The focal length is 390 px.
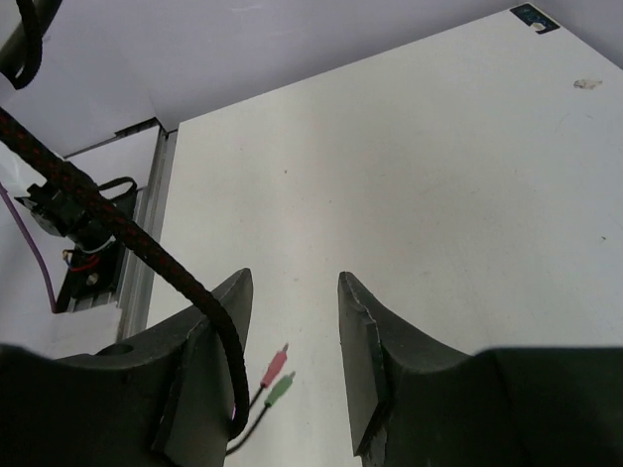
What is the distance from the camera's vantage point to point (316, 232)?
50.6 centimetres

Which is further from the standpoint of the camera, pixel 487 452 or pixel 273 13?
pixel 273 13

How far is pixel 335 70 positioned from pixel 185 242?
43.3 centimetres

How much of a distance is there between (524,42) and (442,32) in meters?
0.152

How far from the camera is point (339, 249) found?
47.9 centimetres

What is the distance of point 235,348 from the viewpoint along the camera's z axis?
0.110 m

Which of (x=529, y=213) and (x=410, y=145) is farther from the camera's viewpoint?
(x=410, y=145)

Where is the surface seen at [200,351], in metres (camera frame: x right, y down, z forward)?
(-0.023, 0.025, 0.082)

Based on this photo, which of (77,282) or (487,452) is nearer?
(487,452)

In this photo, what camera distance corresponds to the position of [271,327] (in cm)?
43.9

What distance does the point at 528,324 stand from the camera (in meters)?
0.362

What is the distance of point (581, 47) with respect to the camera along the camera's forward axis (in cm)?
58.0

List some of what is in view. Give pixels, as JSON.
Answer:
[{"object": "braided black cord", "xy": [123, 237]}]

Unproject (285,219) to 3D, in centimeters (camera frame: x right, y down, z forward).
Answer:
(-3.6, -1.9, 53.6)

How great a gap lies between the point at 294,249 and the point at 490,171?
26.7 cm

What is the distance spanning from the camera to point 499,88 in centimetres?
57.6

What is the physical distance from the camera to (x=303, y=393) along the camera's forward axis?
38.3 centimetres

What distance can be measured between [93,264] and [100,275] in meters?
0.025
